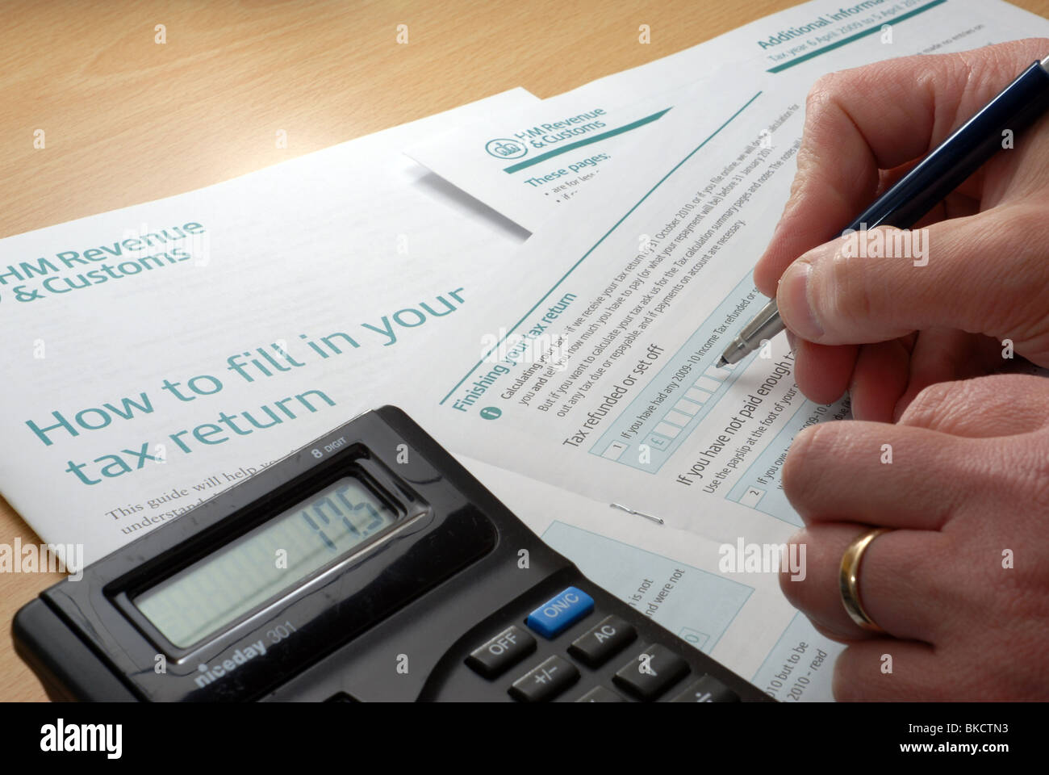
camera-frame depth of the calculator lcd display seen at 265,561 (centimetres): 32
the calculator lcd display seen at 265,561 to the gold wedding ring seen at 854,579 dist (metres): 0.12
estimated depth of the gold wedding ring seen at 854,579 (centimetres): 31
